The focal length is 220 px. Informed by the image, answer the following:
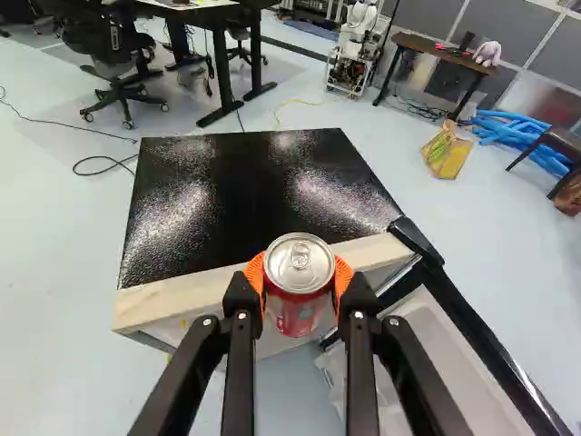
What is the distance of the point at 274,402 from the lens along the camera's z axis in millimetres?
840

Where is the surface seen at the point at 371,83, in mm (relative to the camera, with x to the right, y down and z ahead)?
(1008, -1984, 2984)

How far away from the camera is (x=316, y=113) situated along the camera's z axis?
234.2 centimetres

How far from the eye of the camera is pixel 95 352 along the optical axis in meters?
0.839

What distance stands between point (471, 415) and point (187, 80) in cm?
319.0

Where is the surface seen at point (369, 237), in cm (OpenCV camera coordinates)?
(12.1, 1.9, 37.5)

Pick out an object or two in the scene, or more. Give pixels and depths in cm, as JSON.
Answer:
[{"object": "yellow bag", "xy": [447, 152], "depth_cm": 184.1}]

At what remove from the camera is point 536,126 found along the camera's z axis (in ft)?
7.588

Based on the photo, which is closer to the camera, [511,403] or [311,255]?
[311,255]

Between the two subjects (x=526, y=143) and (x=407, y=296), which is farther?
(x=526, y=143)

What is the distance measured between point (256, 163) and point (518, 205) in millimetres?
2447

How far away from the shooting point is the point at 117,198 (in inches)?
51.25

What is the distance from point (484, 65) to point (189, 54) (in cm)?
333.7

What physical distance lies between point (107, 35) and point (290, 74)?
208.8 centimetres

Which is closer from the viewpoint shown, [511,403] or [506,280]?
[511,403]

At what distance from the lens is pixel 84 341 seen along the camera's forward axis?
2.808 feet

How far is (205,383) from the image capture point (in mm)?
114

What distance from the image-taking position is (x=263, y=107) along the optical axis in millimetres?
2235
